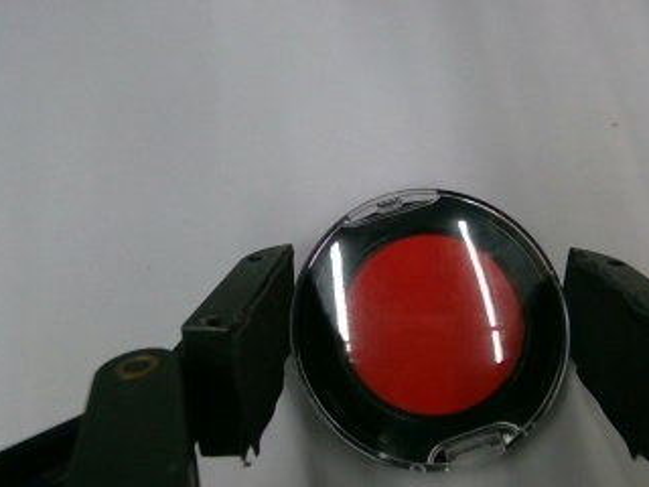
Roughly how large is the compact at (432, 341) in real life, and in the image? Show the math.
Physical size ≈ 5.9 cm
Edges: (394, 193), (464, 462)
Size in the image = √((464 - 394)² + (462 - 193)²) = 278 px
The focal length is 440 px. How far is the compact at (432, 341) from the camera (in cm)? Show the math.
Depth = focal length × physical size / size in the image = 440 × 5.9 / 278 = 9.3 cm
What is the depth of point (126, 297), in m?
0.110
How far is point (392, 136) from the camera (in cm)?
12.2
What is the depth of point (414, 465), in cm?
9.3
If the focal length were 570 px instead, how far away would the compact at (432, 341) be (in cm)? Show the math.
Depth = focal length × physical size / size in the image = 570 × 5.9 / 278 = 12.1 cm
